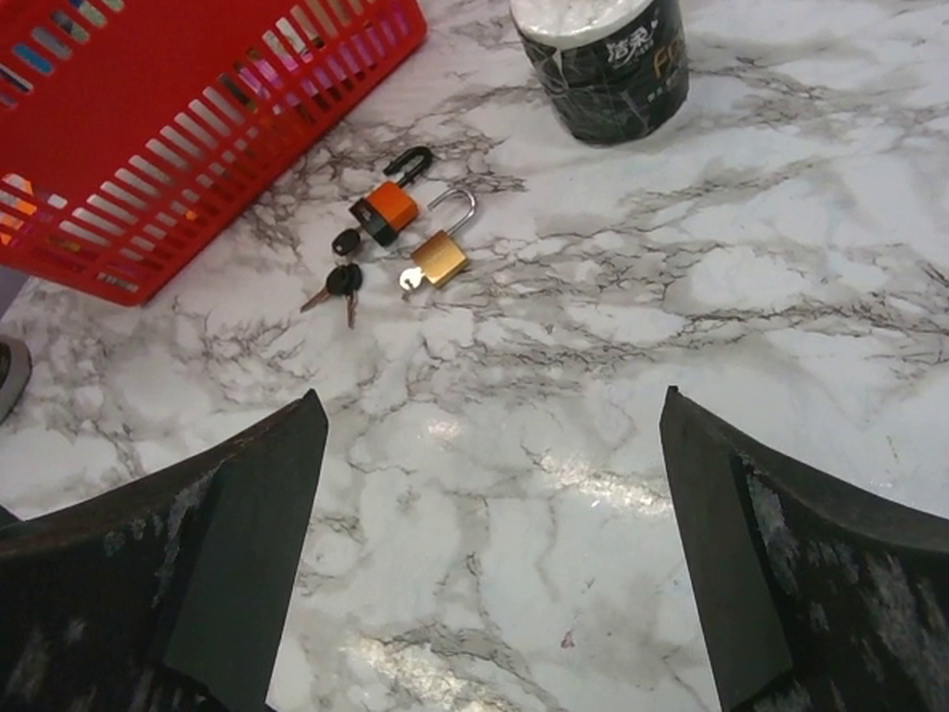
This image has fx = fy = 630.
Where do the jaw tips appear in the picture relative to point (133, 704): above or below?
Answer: above
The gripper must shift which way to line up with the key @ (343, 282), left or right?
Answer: left
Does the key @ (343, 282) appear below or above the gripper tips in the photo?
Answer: above
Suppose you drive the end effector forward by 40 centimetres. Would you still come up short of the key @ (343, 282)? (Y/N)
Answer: N
